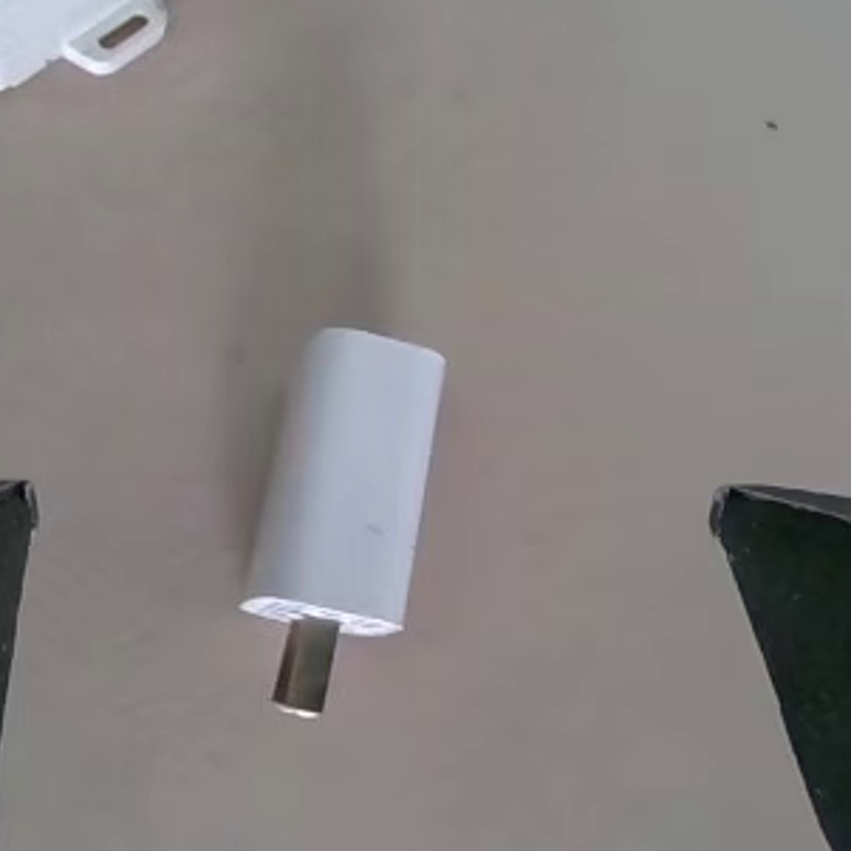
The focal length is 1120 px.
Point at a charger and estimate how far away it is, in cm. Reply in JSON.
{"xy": [349, 479], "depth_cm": 19.5}
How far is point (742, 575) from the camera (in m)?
0.100
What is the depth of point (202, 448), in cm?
21.7
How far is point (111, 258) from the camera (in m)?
0.225
